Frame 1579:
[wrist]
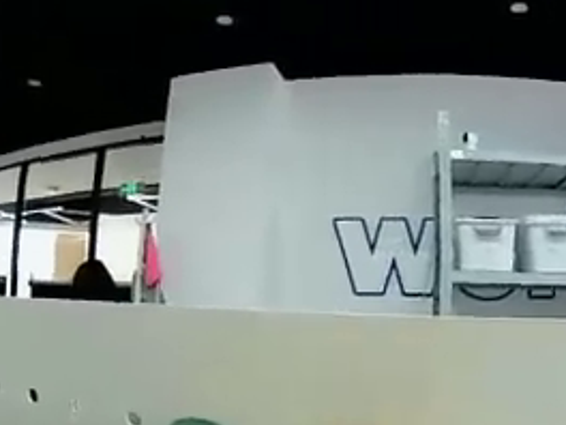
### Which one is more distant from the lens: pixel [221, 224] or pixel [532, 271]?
Pixel [221, 224].

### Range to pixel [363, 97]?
2.76 meters.

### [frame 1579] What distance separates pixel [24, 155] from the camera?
4.00 meters.

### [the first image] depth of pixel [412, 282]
2.46 meters.

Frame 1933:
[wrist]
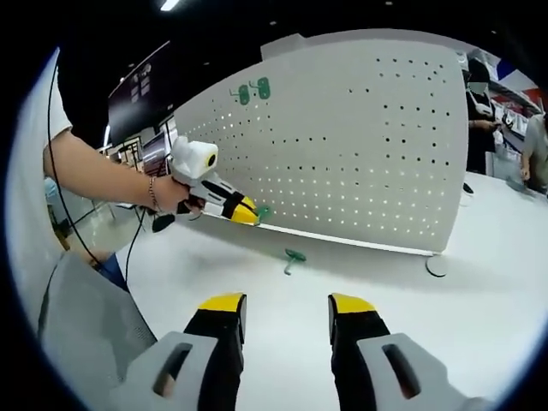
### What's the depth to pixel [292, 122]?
0.29 meters.

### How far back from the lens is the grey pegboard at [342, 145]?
0.27 meters.

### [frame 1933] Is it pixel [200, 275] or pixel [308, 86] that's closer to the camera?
Pixel [308, 86].

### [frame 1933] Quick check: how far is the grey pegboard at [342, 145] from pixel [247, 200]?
0.19 meters.

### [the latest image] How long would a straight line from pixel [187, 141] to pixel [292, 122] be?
0.18 meters.

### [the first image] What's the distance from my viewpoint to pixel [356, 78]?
2.81 meters.

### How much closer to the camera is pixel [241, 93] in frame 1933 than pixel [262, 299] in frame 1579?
2.25 meters.

